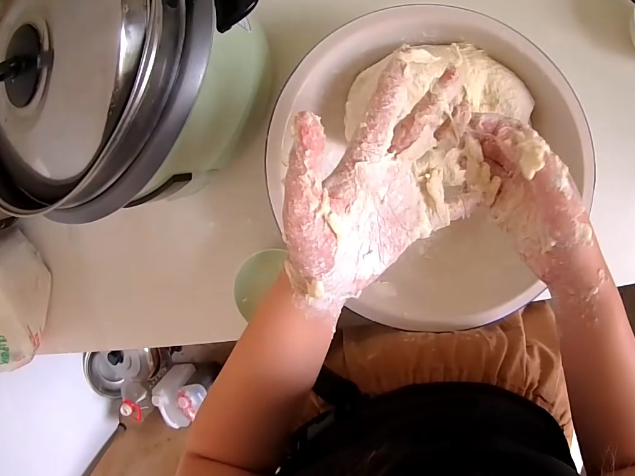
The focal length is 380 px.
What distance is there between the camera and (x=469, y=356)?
1.100ft

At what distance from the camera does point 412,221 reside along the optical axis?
0.834 feet

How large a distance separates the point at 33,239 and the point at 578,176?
880 mm

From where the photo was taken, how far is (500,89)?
0.351 metres

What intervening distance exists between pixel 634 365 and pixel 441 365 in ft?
0.600

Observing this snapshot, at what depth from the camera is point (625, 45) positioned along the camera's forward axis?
1.183 ft

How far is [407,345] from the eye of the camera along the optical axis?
0.366 m

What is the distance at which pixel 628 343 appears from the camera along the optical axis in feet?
0.694

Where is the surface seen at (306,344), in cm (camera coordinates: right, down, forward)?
(-0.9, 7.6, 26.8)

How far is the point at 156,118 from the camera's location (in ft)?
0.897

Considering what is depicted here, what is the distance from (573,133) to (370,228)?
0.267m

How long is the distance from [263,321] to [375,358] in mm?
147

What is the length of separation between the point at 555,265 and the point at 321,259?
6.37 inches

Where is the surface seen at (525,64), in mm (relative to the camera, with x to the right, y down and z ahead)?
(210, -192, 332)

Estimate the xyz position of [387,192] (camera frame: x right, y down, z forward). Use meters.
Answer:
(0.044, -0.029, 0.240)

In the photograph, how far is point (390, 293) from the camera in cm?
43.4

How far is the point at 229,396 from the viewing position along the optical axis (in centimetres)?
27.9
